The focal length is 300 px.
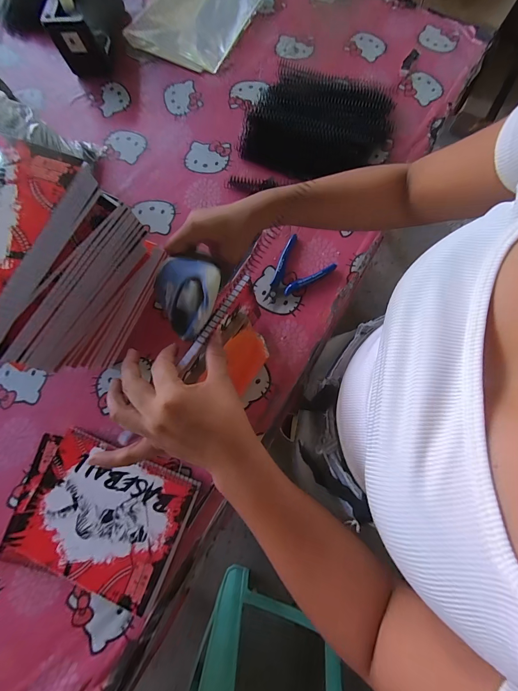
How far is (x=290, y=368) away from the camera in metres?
0.44

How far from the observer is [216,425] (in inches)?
10.04

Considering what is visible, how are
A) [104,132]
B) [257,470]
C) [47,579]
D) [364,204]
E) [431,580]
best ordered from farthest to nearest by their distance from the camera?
[104,132], [47,579], [364,204], [257,470], [431,580]

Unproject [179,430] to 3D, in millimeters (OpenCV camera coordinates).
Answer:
(-61, 65, 251)

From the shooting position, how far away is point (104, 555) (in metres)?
0.41

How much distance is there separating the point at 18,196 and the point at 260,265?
11.53 inches

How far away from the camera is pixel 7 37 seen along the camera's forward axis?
622 mm

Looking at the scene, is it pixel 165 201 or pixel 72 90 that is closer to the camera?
pixel 165 201

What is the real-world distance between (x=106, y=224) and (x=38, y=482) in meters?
0.35

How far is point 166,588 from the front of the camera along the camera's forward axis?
1.320 feet

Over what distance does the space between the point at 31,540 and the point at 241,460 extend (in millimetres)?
351

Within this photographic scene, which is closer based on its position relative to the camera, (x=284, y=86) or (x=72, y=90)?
(x=284, y=86)

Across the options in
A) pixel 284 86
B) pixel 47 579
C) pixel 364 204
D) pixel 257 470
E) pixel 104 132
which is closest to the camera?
pixel 257 470

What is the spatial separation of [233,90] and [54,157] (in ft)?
1.43

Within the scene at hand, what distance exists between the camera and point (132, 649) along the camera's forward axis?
1.315 ft

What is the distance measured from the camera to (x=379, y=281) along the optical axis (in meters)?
1.33

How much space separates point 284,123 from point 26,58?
23.42 inches

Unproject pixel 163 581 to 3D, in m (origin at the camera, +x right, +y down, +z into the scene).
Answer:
(-0.112, 0.281, 0.400)

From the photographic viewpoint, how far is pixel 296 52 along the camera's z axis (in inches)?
21.54

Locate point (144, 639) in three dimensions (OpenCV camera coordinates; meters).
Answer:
(-0.133, 0.345, 0.403)

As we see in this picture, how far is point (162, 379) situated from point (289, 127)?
1.520 feet

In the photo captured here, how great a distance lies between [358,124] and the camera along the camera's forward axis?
451 mm

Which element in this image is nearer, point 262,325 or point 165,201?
point 262,325
